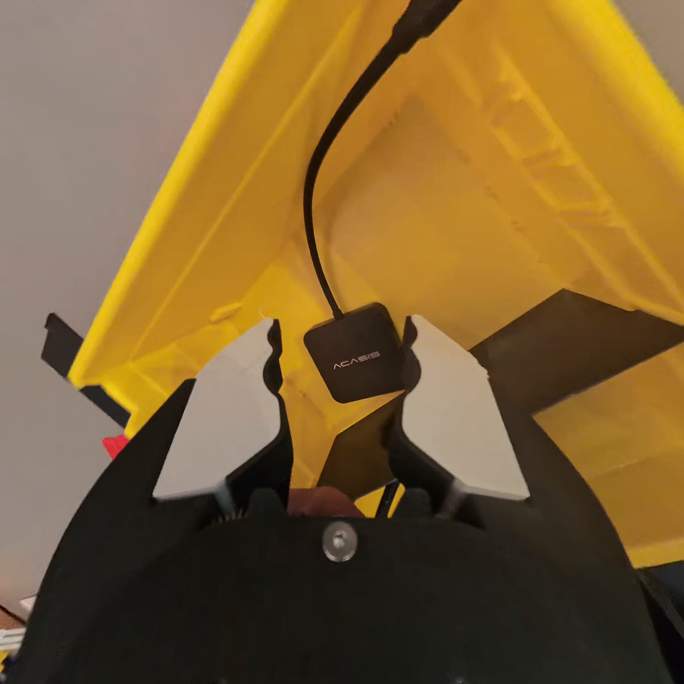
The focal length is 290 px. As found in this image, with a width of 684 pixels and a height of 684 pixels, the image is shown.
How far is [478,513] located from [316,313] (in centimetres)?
16.2

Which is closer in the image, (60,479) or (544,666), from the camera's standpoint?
(544,666)

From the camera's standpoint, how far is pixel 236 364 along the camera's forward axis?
0.095 m

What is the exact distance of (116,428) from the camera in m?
0.339

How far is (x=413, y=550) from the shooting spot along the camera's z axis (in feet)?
0.157

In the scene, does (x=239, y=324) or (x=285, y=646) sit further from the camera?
(x=239, y=324)

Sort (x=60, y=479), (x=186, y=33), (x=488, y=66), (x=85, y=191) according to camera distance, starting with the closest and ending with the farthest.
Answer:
1. (x=488, y=66)
2. (x=186, y=33)
3. (x=85, y=191)
4. (x=60, y=479)

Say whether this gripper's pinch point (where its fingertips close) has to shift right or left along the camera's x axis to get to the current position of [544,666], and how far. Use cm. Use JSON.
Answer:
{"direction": "right", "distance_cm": 2.6}

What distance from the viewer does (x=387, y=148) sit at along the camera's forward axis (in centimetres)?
15.5

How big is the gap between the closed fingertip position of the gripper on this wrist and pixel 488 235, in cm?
9.6

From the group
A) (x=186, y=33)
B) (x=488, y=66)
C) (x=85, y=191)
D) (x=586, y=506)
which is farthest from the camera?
(x=85, y=191)

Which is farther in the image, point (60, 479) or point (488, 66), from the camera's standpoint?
point (60, 479)

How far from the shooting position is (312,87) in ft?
0.302

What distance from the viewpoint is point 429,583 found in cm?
4.4

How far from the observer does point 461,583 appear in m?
0.044

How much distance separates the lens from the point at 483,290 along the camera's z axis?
0.170 metres

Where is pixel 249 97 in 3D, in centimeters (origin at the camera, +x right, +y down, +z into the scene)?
(-2.5, -6.6, 7.8)

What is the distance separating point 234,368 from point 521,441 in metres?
0.083

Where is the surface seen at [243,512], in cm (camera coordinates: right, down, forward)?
(-2.3, 4.0, 6.8)

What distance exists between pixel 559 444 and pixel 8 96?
44.8 centimetres

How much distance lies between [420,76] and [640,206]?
10.3cm

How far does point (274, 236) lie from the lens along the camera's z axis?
0.166 metres

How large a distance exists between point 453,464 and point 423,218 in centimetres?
14.1

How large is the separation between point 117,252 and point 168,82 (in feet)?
0.410

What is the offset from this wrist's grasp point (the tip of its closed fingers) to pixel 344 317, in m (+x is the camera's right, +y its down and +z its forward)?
(0.002, -0.005, 0.041)

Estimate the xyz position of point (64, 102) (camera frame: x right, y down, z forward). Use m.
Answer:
(-0.182, -0.158, 0.189)

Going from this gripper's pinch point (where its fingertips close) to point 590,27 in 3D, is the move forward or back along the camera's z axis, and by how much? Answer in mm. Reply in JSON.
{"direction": "back", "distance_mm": 88}
